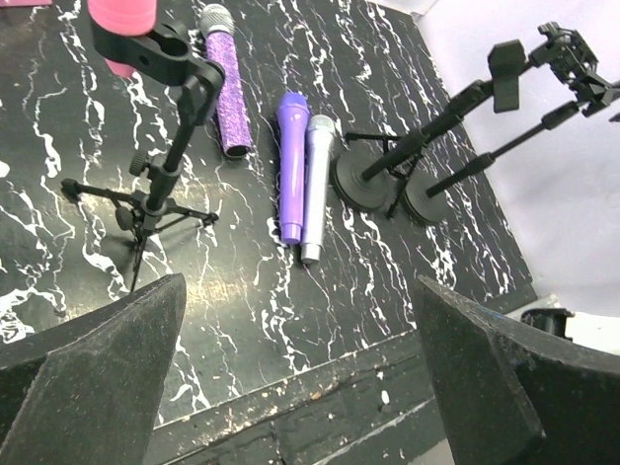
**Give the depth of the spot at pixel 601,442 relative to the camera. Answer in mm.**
61 millimeters

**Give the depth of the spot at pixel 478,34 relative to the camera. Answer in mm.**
878 millimeters

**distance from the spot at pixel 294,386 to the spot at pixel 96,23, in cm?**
40.7 centimeters

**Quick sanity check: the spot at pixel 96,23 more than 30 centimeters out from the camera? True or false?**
false

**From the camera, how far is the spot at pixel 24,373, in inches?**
2.4 inches

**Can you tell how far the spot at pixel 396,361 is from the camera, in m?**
0.557 meters

